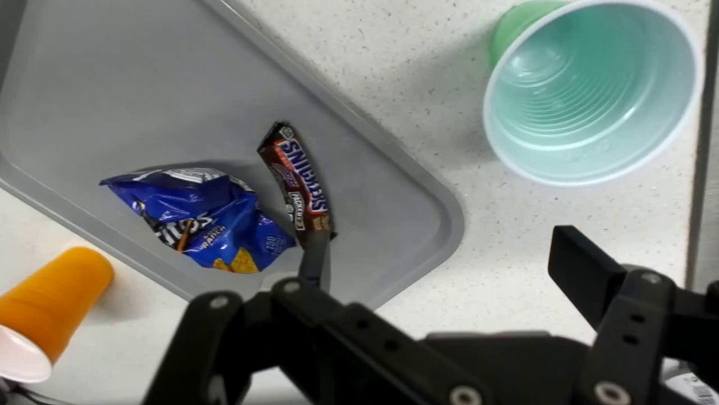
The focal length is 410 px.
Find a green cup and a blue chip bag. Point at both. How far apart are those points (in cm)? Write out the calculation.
Green cup: pixel (597, 76), depth ~ 25.5 cm
Blue chip bag: pixel (195, 204), depth ~ 31.8 cm
Gap in the image plane ~ 28.7 cm
Depth gap = 31.8 - 25.5 = 6.3 cm
Straight-line distance = sqrt(gap in the image plane**2 + depth gap**2) = sqrt(28.7**2 + 6.3**2) = 29.4 cm
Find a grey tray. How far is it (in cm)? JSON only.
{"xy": [143, 88], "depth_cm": 34.1}
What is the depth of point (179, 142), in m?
0.366
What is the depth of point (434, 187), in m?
0.341
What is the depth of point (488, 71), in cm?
30.1
